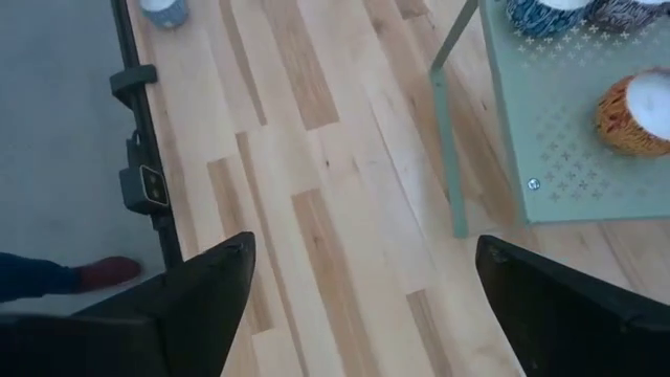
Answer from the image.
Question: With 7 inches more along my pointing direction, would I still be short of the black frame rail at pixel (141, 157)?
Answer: yes

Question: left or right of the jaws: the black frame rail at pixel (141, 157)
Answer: left

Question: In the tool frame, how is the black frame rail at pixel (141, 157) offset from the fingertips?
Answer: left 9.6 inches, down 1.9 inches and forward 11.5 inches

